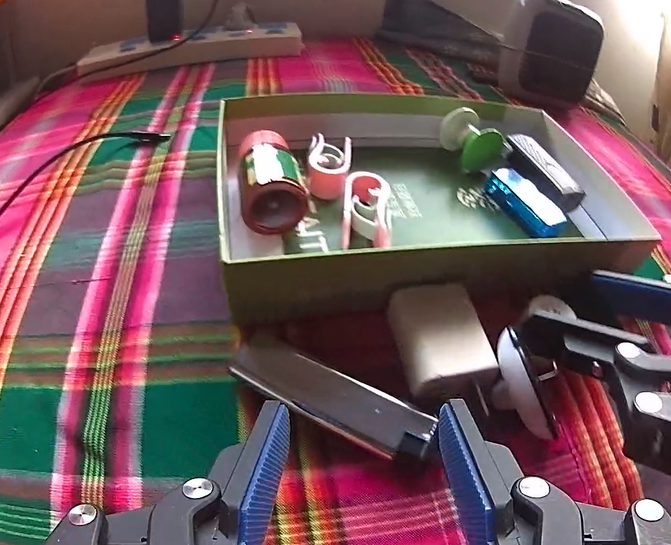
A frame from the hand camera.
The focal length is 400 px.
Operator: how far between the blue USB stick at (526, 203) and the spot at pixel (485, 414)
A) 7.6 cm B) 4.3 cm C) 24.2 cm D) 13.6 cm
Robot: D)
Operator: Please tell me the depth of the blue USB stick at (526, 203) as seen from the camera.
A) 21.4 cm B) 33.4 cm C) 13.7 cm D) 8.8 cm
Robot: A)
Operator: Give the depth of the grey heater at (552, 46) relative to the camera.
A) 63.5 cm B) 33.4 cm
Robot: B)
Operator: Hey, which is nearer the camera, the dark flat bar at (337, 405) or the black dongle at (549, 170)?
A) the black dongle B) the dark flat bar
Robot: B)
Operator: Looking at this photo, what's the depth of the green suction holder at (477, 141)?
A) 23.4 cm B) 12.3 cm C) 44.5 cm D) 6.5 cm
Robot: A)
